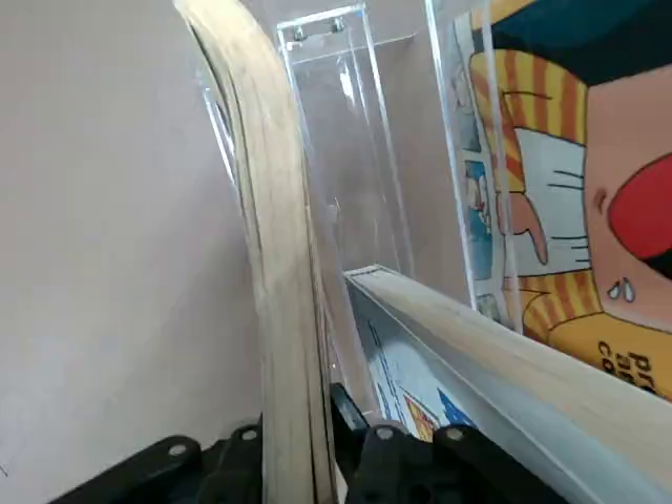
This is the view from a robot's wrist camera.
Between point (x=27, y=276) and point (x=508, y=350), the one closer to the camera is point (x=508, y=350).
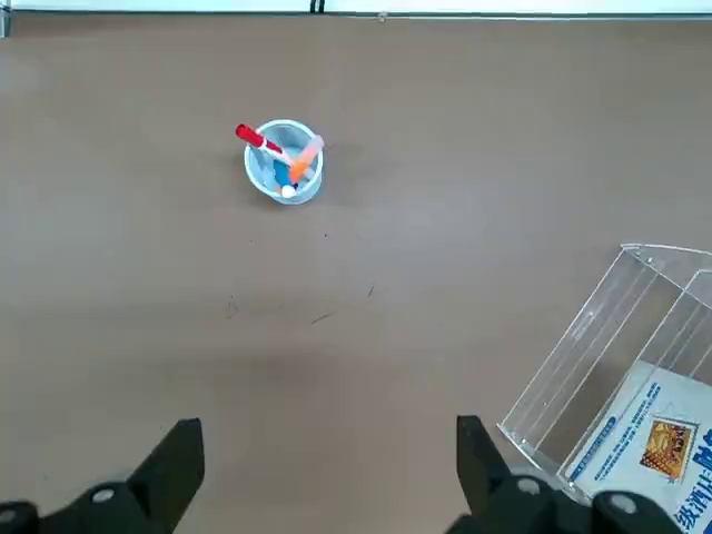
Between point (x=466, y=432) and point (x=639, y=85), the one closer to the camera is point (x=466, y=432).
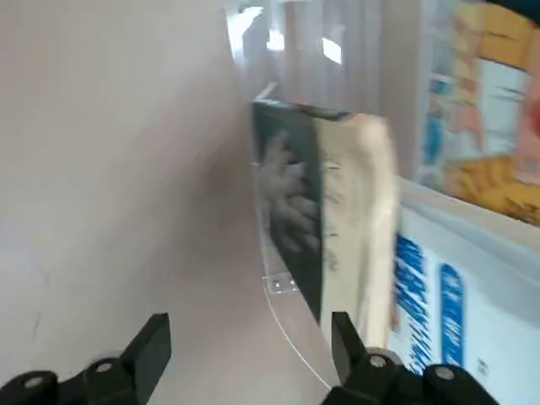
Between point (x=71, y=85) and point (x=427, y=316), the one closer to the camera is point (x=427, y=316).
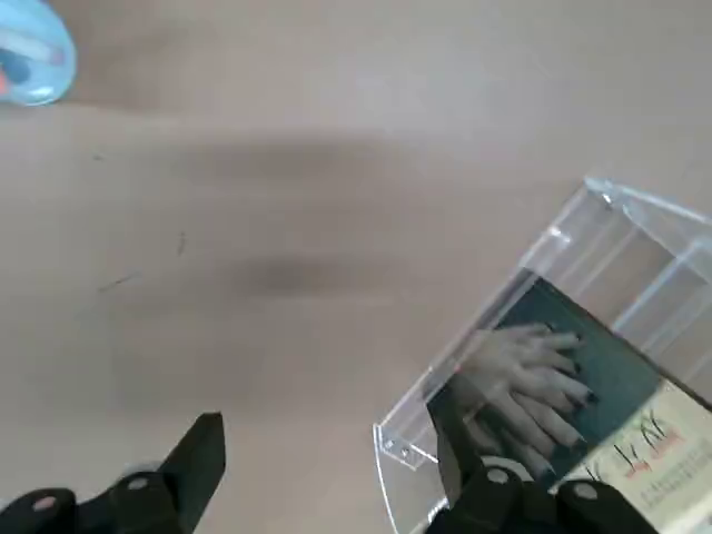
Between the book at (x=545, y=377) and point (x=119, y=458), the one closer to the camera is the book at (x=545, y=377).
